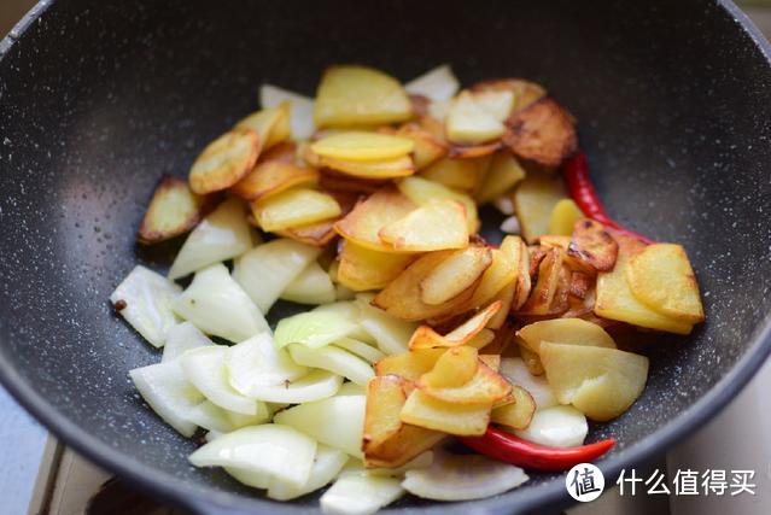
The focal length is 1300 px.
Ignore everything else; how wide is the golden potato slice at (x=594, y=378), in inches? Approximately 1.0 inches.
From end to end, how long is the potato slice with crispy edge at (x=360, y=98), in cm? around 4.3 centimeters
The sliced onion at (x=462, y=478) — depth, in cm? It's roughly 46.7 centimeters from the lens.
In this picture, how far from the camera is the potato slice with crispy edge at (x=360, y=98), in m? Around 0.601 meters.
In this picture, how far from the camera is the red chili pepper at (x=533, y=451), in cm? About 47.2 centimeters from the camera.
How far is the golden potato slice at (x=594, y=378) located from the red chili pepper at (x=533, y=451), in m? Roughly 0.042 meters in a straight line.
